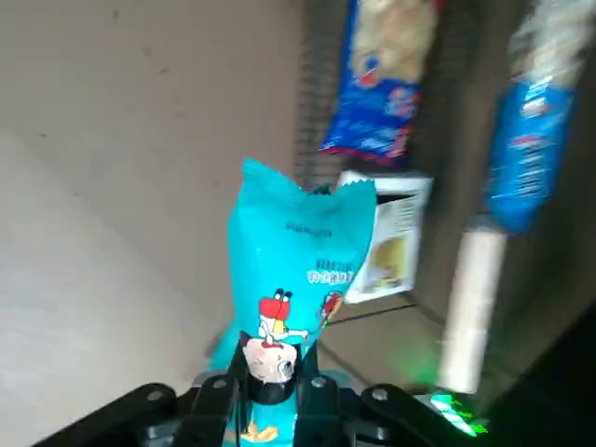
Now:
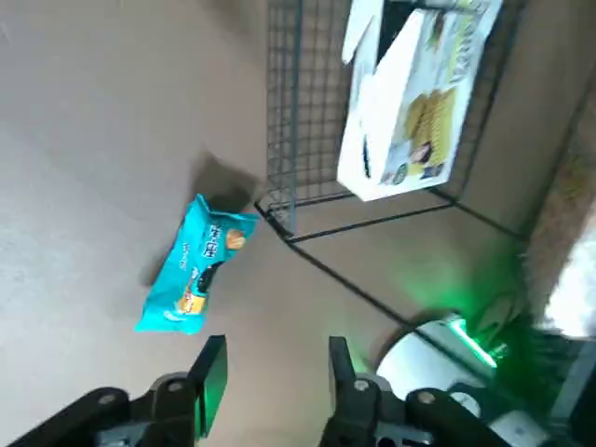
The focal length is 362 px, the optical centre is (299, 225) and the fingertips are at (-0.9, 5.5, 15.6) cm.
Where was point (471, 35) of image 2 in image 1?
[412, 206]
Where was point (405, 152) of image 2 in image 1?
[376, 273]
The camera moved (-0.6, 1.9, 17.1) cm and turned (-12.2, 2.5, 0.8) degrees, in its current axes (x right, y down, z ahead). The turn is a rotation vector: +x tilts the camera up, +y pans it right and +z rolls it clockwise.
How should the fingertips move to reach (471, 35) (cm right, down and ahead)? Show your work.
In image 1: (412, 206)
Lens distortion: small
Without the rotation = (412, 206) rotated by (12.2, -2.5, -0.8) degrees = (398, 126)
Disparity in y = 126 − 35 = 91 px
Pixels from centre = 126 − 225 = -99 px
Depth = (focal length × move down − pixels from centre × move ahead) ÷ disparity = (362 × 1.9 − (-99) × 17.1) ÷ 91 = (687.8 − (-1692.9)) ÷ 91 = 2380.7 ÷ 91 = 26.2 cm
Right of the camera ≈ 12.6 cm
Down from the camera ≈ -13.9 cm
From the fingertips = (right, down, depth) − fingertips = (12.6, -13.9, 26.2) − (-0.9, 5.5, 15.6) = (13.5, -19.4, 10.6) cm
Is that point where the fingertips would close? no
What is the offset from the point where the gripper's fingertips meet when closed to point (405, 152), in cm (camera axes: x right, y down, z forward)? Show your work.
In image 1: (376, 273)
Lens distortion: small
Without the rotation = (376, 273) rotated by (12.2, -2.5, -0.8) degrees = (359, 195)
Disparity in x = 359 − 405 = -46 px
Pixels from centre = 359 − 299 = 60 px
Depth = (focal length × move right − pixels from centre × move ahead) ÷ disparity = (362 × (-0.6) − 60 × 17.1) ÷ (-46) = (-217.2 − 1026) ÷ (-46) = -1243.2 ÷ (-46) = 27.0 cm
Right of the camera = (x − centre x) × depth ÷ focal length = (405 − 299) × 27.0 ÷ 362 = 7.9 cm
Down from the camera = (y − centre y) × depth ÷ focal length = (152 − 225) × 27.0 ÷ 362 = -5.4 cm
From the fingertips = (right, down, depth) − fingertips = (7.9, -5.4, 27.0) − (-0.9, 5.5, 15.6) = (8.8, -10.9, 11.4) cm
Is that point where the fingertips would close? no
